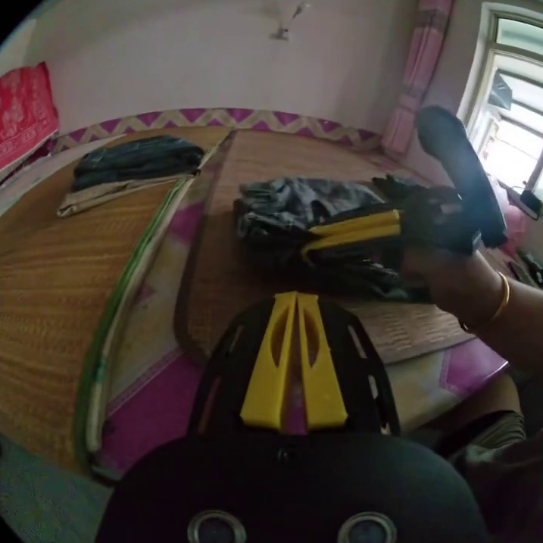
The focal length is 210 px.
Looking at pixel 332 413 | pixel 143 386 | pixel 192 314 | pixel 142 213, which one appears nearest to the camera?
pixel 332 413

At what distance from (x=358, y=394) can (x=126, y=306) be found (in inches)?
12.71

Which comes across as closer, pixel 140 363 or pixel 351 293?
pixel 140 363

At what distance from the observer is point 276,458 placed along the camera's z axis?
4.2 centimetres

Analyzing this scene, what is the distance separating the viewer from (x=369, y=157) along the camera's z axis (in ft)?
5.13

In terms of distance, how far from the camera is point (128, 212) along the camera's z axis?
0.46 m

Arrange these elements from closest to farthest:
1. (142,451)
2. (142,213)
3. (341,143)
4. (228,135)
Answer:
(142,451) < (142,213) < (228,135) < (341,143)

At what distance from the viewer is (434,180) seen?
146.1 cm

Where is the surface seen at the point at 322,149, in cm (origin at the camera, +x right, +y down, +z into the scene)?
(34.7, -90.8, 142.1)

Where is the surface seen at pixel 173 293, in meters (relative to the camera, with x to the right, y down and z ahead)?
(-0.153, 0.031, 0.315)

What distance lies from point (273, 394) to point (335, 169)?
1147 mm

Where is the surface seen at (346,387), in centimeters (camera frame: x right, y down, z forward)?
(2.5, 4.0, 6.4)

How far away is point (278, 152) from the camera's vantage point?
1120 millimetres

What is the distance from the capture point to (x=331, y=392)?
63mm

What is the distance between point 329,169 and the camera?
97.8 cm

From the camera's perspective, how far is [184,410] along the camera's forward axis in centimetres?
19.1

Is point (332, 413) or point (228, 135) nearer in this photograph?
point (332, 413)

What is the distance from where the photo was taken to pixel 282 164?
2.992 ft

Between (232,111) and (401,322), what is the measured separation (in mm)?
2306

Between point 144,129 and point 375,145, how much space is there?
2481 mm

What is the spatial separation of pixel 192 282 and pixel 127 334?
0.397ft

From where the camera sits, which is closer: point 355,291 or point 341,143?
point 355,291

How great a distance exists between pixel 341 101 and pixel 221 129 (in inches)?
48.75
